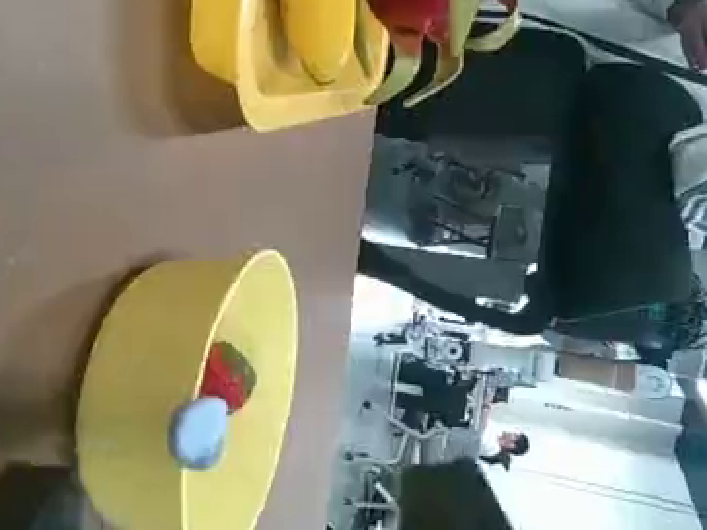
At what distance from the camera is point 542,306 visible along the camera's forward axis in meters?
1.166

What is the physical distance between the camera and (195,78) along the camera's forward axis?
298 millimetres

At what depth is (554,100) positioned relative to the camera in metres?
1.173

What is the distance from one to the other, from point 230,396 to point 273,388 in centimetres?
2.5

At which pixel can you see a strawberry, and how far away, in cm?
[228,375], 31.1 cm

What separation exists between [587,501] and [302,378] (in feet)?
21.260

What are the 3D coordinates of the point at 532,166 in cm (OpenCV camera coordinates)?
(27.6, -15.4, 119.1)

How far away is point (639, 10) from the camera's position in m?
1.213

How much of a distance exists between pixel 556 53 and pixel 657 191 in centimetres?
25.9

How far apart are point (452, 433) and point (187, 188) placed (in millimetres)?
6102

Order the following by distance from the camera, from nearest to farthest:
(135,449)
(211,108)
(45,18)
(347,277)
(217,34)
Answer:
1. (45,18)
2. (135,449)
3. (217,34)
4. (211,108)
5. (347,277)

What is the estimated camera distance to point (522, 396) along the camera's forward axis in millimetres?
6866

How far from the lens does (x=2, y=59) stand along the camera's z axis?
0.185 m

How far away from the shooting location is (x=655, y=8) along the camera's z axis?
3.930 ft

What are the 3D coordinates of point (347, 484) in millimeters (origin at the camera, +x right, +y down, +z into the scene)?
(-53, 1558, 5438)

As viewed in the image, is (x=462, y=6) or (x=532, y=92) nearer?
(x=462, y=6)

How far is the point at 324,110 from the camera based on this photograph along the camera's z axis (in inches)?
14.69
